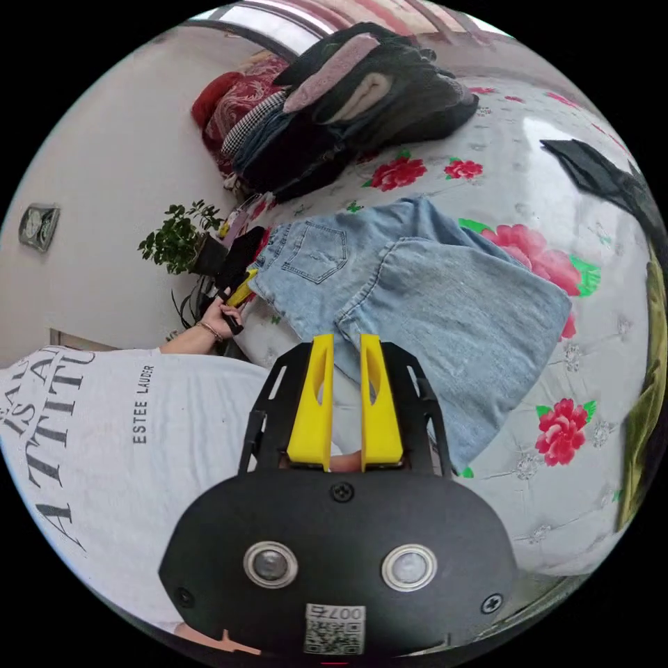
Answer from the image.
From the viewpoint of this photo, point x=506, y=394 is 6.2 inches away.
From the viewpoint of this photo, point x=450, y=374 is 7.8 inches away.
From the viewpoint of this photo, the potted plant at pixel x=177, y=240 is 25.1 inches away.
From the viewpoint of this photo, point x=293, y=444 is 2.5 inches away.
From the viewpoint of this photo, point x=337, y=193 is 17.7 inches away.
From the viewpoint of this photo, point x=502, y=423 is 6.0 inches away.
